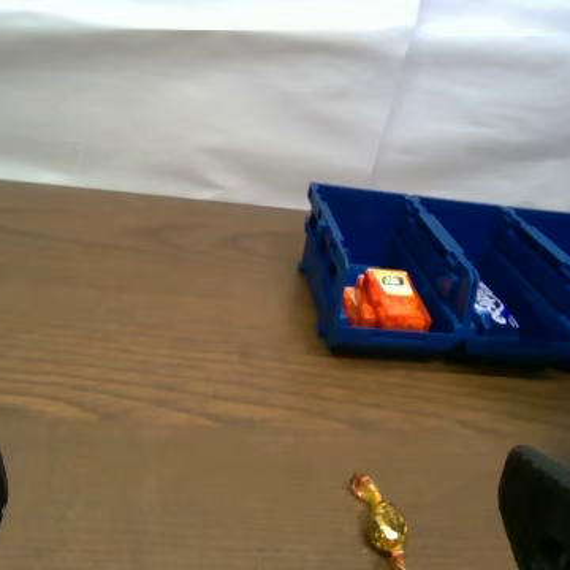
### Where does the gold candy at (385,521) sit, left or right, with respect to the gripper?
Right.

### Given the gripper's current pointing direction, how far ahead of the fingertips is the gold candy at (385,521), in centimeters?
About 11.9 cm.

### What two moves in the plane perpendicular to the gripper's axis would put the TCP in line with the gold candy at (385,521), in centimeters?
Right: 6.8 cm, down: 15.6 cm.

